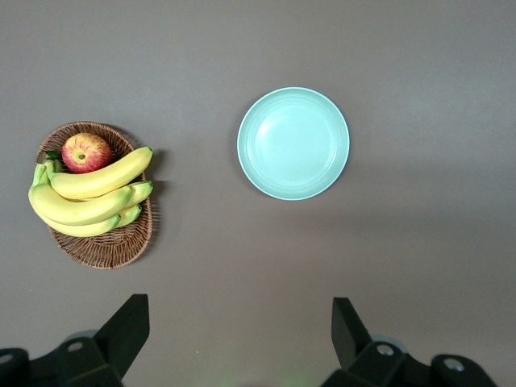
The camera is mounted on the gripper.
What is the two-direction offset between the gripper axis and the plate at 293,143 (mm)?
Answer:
69mm to the right, 123mm up
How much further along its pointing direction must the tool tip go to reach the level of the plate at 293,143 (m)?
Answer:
0.418m
